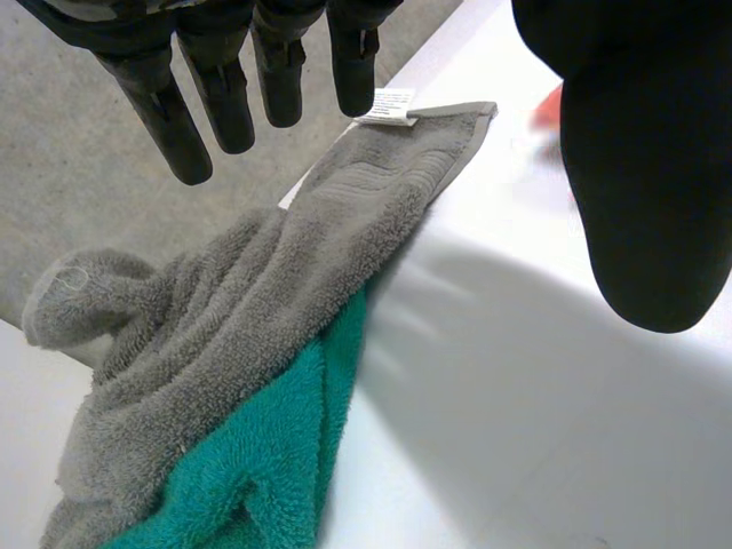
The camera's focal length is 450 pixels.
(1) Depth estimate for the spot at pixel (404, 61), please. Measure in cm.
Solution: I'd estimate 62.9cm.
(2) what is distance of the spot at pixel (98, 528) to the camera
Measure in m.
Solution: About 0.214m from the camera.
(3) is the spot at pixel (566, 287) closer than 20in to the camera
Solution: Yes
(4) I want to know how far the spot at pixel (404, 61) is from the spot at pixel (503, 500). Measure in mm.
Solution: Somewhere around 619mm.
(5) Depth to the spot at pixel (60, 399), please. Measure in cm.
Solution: Somewhere near 50.5cm.
